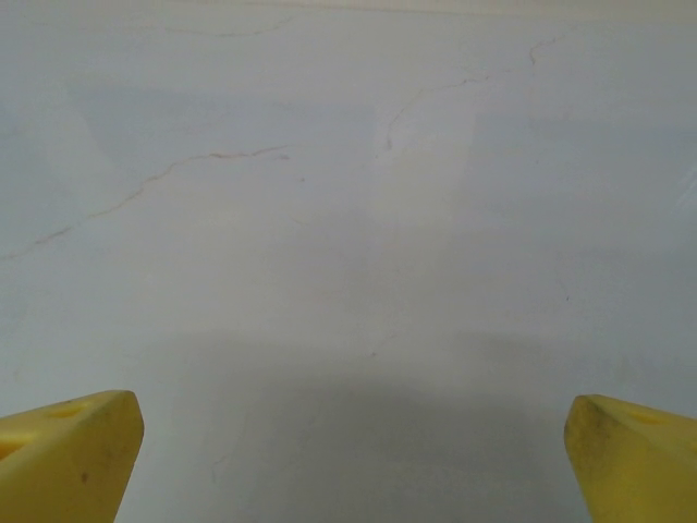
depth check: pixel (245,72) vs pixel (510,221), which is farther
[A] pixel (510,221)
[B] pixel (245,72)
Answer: [B]
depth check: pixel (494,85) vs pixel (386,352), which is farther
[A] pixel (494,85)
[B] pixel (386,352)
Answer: [A]
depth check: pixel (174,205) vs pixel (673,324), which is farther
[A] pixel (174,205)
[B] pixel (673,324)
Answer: [A]
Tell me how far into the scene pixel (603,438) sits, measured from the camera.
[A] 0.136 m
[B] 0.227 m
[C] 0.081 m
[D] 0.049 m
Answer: [C]
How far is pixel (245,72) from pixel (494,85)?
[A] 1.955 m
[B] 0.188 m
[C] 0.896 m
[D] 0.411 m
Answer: [B]
